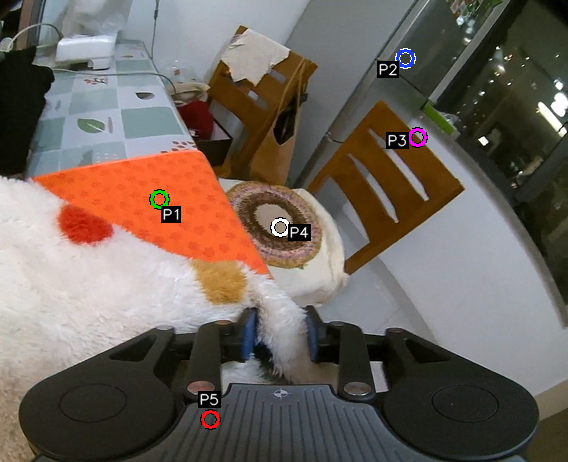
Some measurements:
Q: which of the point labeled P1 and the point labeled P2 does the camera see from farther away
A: The point labeled P2.
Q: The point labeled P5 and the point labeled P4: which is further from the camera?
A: The point labeled P4.
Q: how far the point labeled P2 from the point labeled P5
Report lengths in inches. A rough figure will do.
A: About 45 in.
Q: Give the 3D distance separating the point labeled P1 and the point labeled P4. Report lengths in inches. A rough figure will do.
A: About 23 in.
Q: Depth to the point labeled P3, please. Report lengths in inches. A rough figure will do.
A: About 27 in.
